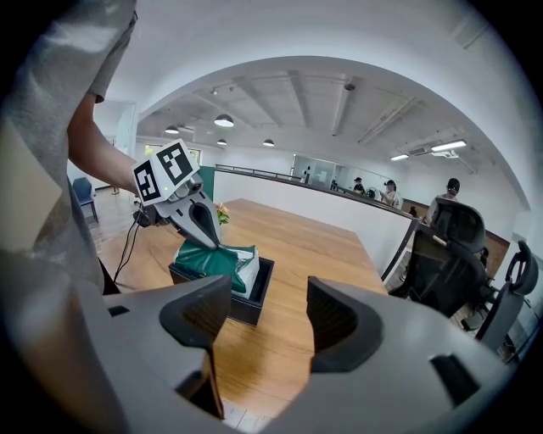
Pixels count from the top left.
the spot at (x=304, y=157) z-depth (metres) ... 5.99
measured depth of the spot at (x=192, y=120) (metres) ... 4.53
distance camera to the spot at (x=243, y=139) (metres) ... 6.27
